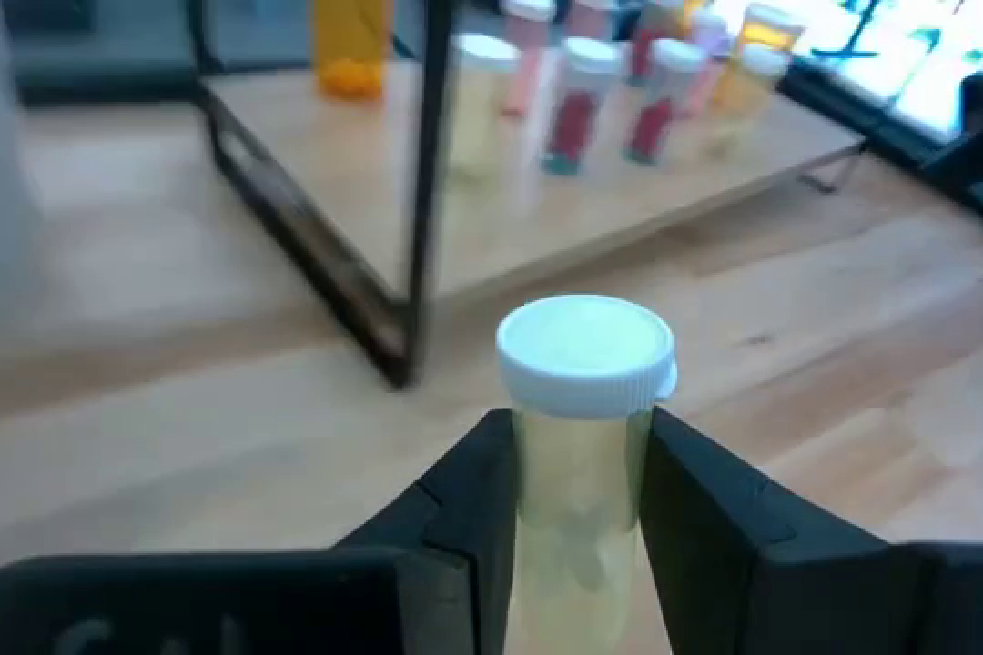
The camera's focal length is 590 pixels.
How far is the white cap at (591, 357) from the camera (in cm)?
8.2
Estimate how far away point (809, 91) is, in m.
0.614
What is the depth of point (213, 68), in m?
0.375
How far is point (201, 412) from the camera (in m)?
0.222
